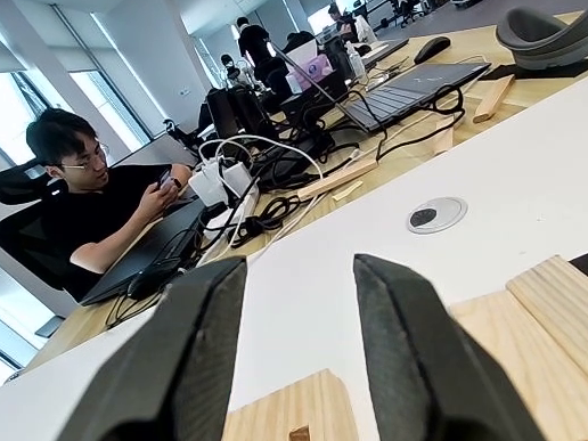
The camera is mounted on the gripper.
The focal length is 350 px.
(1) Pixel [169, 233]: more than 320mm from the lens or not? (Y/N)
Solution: Y
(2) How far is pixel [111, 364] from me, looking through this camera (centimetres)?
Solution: 6.0cm
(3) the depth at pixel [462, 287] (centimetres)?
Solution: 25.0cm
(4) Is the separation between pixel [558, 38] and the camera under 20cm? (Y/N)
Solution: N
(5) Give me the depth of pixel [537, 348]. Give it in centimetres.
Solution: 16.8cm
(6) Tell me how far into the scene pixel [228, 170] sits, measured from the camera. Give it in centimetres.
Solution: 69.3cm
